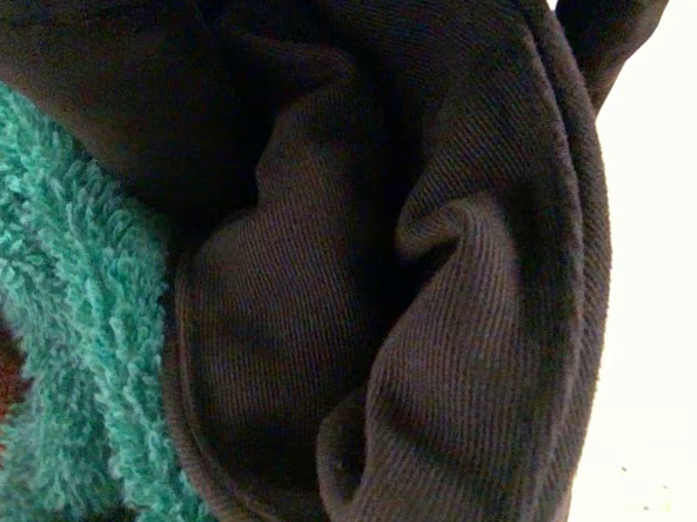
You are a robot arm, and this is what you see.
**Question:** Guess how far the spot at pixel (x=696, y=227) is from the lens.
**Answer:** That's 22.7 inches.

**Question:** How far is the spot at pixel (x=639, y=160) from where the picture was taken?
**Answer:** 23.2 inches, roughly.

**Question:** Please tell me the depth of the spot at pixel (x=679, y=281) as seen from the camera.
**Answer:** Estimated at 22.3 inches.

